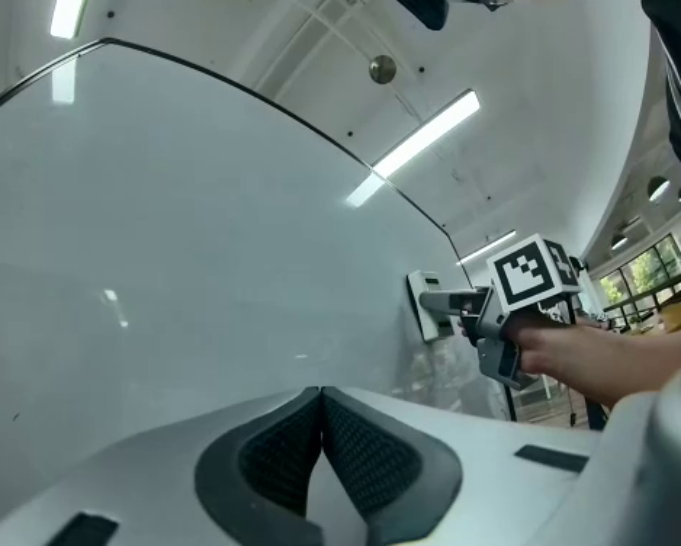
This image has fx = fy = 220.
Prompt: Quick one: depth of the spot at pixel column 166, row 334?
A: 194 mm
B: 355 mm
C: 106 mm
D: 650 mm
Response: C: 106 mm

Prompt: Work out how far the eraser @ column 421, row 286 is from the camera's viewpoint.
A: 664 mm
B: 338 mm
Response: B: 338 mm

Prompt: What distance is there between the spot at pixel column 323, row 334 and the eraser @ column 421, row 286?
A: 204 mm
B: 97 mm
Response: A: 204 mm

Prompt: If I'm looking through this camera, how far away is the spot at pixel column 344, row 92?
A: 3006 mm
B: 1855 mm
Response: B: 1855 mm

